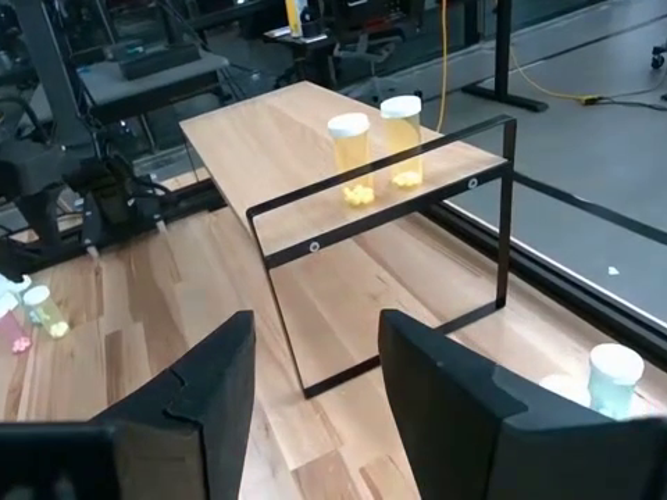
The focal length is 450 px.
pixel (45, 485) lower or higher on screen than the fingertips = lower
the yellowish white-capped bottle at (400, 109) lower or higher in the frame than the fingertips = higher
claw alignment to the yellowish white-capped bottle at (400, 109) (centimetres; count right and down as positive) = 6.8, -3.8
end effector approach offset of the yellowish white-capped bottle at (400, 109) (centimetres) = 21.6
